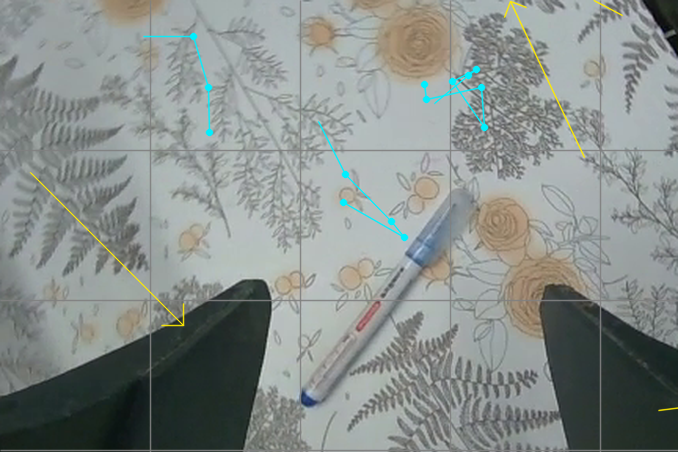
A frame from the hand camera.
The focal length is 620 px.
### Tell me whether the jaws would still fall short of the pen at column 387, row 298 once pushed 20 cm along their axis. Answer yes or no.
No

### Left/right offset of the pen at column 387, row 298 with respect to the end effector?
1.1 cm left

